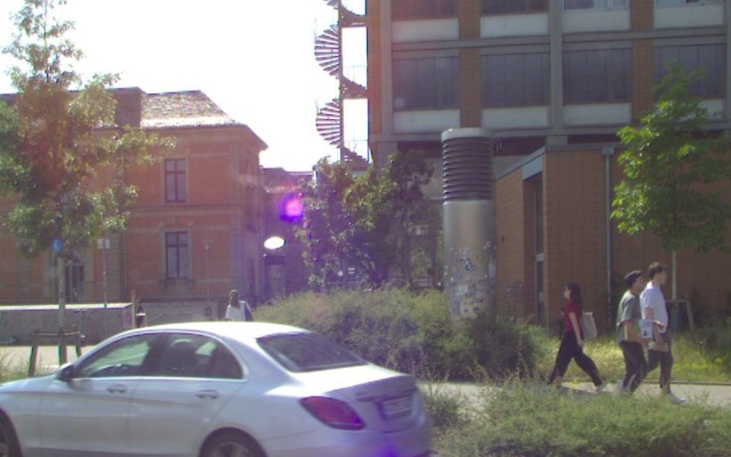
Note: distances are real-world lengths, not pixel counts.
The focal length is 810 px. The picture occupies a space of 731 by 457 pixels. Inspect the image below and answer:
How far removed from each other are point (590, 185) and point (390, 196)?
8568 mm

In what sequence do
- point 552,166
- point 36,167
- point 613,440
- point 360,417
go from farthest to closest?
1. point 552,166
2. point 36,167
3. point 613,440
4. point 360,417

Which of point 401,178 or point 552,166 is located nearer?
point 552,166

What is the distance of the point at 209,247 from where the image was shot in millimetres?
39585

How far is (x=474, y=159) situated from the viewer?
48.3 ft

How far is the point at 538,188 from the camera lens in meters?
24.0

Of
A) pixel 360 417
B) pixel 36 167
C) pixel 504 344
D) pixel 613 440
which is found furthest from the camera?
pixel 504 344

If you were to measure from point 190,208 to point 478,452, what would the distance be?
133 feet

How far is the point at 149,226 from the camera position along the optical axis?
46326mm

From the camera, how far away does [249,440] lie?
19.2 ft

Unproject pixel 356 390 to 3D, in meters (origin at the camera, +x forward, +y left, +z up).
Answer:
(5.68, 0.07, -1.11)

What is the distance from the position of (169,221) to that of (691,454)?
4184 centimetres

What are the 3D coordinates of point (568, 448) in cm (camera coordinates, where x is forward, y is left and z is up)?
(717, -181, -189)

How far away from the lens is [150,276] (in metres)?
46.1

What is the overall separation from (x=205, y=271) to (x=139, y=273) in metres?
3.93

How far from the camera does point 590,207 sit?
21.3m

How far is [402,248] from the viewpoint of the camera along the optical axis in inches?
1275

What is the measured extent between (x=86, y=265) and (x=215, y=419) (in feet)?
139

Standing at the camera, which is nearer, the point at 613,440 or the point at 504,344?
the point at 613,440

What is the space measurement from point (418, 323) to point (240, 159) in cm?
3291

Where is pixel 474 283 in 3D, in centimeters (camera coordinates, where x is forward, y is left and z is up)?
(1443, -191, -96)

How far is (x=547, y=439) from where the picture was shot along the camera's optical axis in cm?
725
